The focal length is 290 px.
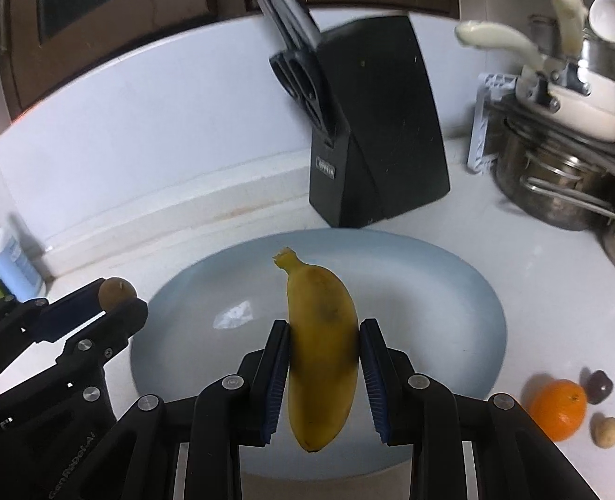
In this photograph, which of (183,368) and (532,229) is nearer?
(183,368)

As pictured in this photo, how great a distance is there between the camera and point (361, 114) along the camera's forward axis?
0.775 feet

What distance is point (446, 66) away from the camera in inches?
13.04

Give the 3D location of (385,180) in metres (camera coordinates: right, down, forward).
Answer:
(0.082, -0.074, 0.294)

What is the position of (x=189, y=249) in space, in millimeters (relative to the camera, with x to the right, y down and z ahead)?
(-148, -1, 341)

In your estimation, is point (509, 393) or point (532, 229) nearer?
point (509, 393)

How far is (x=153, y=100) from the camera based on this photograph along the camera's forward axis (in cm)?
26.9

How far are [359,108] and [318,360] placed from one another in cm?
21.5

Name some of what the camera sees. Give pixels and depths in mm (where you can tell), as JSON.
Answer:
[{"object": "yellow banana", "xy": [320, 342], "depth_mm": 105}, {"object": "black knife block", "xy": [376, 126], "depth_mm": 249}, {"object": "plate", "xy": [437, 286], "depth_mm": 239}, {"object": "small brown fruit", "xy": [605, 431]}]

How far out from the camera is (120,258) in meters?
0.347

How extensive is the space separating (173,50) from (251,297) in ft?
0.934

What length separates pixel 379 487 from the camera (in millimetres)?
131

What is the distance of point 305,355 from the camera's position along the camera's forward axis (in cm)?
10.5

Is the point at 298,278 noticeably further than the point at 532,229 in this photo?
No

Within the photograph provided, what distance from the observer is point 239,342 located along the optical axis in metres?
0.228

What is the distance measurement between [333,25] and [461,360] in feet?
1.223

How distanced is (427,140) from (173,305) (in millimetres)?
312

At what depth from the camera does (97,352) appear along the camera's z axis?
0.090m
